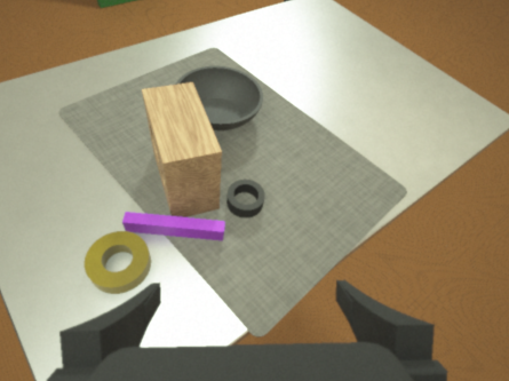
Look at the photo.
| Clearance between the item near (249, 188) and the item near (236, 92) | 8.5 centimeters |
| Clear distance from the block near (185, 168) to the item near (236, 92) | 1.1 centimeters |
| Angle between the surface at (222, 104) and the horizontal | 1° |
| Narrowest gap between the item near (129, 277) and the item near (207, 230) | 0.8 centimeters |
